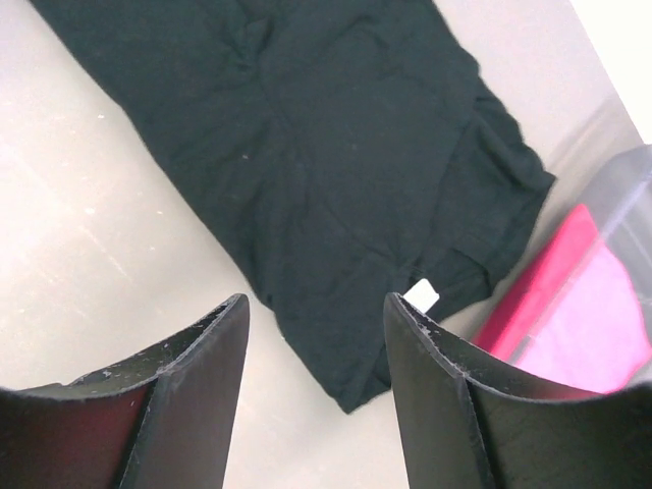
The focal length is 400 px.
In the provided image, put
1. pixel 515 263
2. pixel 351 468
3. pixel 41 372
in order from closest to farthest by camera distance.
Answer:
pixel 41 372 → pixel 351 468 → pixel 515 263

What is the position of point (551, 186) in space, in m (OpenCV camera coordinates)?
(0.228, -0.062, 0.400)

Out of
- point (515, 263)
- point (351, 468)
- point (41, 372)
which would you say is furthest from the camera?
point (515, 263)

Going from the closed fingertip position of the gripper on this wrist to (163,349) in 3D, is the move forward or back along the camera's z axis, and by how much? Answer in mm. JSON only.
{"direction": "back", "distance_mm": 58}

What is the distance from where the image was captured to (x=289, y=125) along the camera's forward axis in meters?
0.313

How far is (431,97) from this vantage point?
0.355 metres

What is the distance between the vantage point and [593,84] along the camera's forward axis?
437 mm

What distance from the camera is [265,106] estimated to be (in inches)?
12.07

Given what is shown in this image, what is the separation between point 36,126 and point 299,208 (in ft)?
0.611

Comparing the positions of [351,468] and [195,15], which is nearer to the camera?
[195,15]

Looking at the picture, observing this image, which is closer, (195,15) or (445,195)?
(195,15)

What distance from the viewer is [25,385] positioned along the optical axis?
0.859 ft

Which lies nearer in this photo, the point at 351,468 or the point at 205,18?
the point at 205,18

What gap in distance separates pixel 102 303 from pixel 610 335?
0.483 meters

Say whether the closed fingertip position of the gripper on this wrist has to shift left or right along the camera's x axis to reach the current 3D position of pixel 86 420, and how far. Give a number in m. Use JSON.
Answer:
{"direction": "left", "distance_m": 0.025}

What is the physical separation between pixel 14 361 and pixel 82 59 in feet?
0.677

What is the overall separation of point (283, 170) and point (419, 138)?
0.127m

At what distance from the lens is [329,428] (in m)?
0.337

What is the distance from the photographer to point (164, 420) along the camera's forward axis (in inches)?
2.71

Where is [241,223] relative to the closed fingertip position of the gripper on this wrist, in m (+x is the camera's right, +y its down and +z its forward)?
(-0.060, -0.039, 0.152)

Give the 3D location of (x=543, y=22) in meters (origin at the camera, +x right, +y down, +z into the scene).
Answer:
(0.227, -0.234, 0.411)

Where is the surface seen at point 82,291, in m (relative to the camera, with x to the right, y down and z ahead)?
(-0.168, 0.030, 0.273)

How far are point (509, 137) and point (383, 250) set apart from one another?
176mm

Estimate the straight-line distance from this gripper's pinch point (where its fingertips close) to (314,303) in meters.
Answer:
0.166

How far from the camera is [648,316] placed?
0.470 m

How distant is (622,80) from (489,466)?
53.9 cm

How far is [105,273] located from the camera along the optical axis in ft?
0.911
